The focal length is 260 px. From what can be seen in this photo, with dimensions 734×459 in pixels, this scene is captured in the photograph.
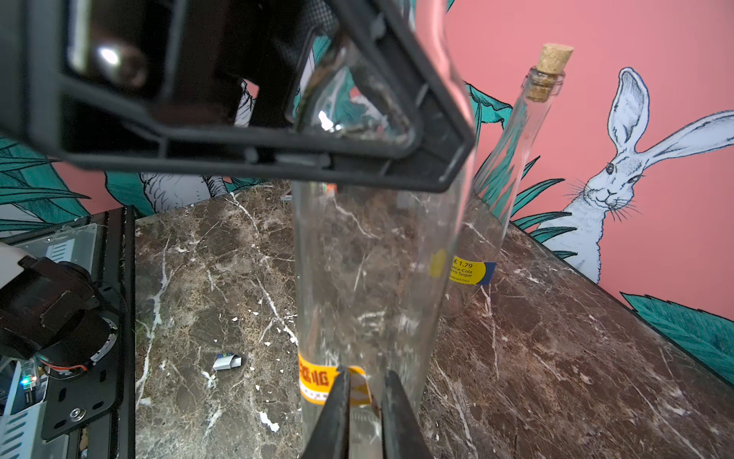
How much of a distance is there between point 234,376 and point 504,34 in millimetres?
718

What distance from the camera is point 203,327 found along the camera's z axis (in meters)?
0.389

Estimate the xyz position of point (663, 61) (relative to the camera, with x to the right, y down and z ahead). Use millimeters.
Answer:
(406, -221, 347)

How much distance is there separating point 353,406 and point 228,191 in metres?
0.679

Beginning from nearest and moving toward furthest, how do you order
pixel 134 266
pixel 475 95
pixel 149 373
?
pixel 149 373 < pixel 134 266 < pixel 475 95

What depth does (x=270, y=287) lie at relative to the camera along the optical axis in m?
0.439

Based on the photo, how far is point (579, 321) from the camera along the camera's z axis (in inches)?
16.55

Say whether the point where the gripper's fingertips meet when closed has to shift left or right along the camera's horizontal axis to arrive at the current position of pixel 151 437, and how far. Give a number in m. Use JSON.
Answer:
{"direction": "left", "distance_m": 0.251}

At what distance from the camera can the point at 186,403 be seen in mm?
325

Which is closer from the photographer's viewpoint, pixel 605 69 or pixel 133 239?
pixel 605 69

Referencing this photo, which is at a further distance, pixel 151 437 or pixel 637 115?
pixel 637 115

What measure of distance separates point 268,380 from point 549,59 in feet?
1.433

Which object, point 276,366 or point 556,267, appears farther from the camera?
point 556,267

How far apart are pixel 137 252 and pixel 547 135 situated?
0.798 meters

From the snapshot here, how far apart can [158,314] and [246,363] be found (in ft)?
0.558

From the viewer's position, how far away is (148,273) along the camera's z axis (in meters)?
0.449

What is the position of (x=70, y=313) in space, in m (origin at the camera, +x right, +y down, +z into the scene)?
(-0.345, 0.085, 0.301)

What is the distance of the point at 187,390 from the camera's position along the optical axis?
33.5 cm

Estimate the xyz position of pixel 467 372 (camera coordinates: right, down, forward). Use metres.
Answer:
(0.146, 0.179, 0.361)

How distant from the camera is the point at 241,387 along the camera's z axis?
1.111 feet

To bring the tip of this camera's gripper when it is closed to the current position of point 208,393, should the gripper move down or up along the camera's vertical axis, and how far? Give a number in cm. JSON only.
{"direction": "down", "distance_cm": 14.0}

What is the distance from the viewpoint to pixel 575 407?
33.8cm

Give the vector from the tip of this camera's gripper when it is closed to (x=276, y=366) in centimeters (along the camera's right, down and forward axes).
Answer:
(-12.2, 11.8, 26.2)

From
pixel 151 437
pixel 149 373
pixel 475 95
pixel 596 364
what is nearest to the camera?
pixel 151 437

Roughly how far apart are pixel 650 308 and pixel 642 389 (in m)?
0.161

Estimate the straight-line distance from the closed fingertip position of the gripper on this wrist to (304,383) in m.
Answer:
0.023

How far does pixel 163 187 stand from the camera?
1.883 ft
